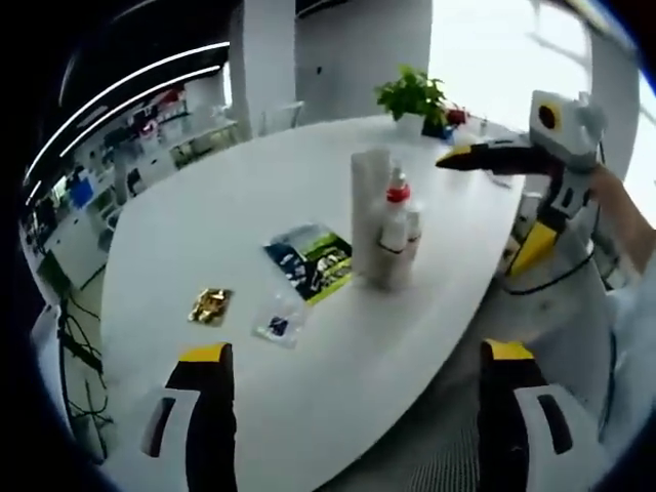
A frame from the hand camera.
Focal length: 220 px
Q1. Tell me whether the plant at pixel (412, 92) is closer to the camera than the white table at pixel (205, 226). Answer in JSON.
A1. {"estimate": false}

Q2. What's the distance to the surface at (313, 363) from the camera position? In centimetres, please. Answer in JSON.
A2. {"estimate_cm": 22}

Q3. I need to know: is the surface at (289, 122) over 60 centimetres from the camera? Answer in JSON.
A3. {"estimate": true}

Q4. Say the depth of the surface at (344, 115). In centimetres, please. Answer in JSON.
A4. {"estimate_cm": 248}

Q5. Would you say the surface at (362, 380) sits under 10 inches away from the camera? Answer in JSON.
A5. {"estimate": true}

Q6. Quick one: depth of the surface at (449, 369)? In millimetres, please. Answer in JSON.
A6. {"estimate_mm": 217}

